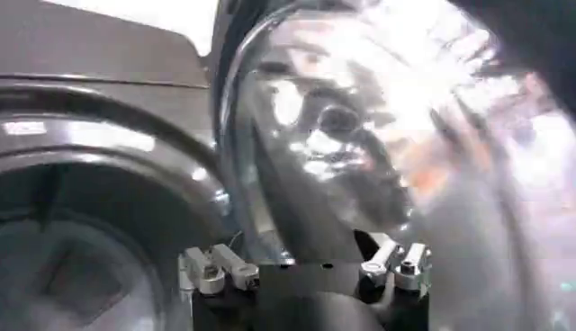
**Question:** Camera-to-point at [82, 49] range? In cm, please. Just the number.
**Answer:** 45

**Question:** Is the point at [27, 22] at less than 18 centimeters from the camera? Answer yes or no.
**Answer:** no

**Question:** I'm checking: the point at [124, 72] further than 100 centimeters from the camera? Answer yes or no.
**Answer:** no

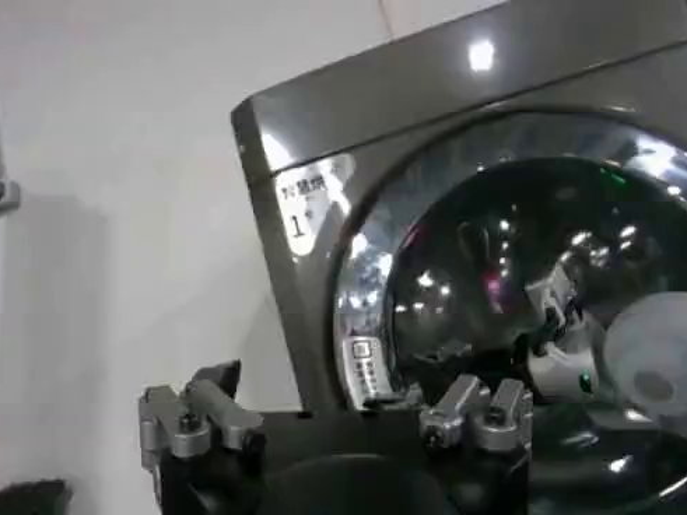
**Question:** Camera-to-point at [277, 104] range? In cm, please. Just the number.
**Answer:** 69

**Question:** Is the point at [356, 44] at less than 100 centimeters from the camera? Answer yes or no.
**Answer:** no

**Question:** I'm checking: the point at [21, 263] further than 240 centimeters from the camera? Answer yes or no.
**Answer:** no

